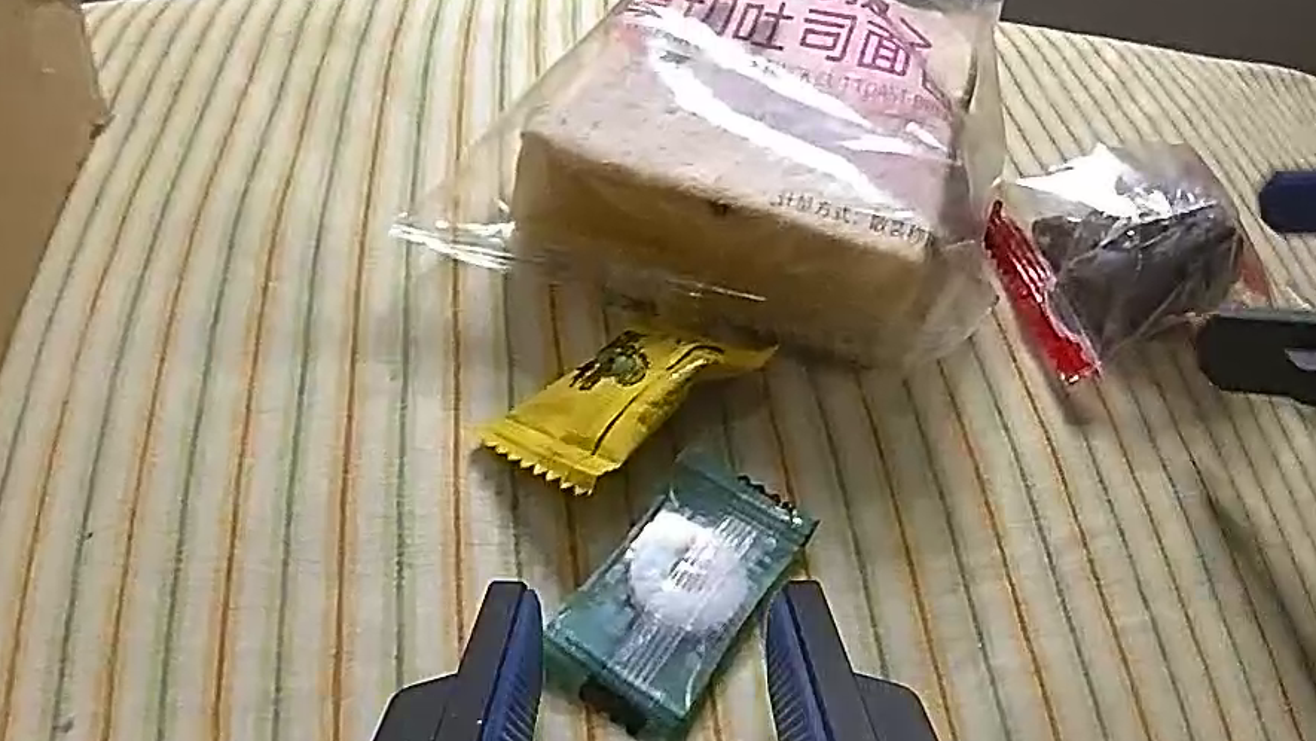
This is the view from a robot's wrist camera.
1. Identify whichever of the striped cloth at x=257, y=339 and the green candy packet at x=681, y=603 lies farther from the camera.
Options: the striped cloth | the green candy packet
the striped cloth
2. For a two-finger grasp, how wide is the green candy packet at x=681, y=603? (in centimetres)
2.3 cm
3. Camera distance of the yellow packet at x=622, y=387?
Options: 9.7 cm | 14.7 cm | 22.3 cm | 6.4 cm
14.7 cm
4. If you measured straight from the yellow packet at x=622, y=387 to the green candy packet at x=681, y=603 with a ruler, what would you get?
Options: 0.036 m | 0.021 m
0.036 m
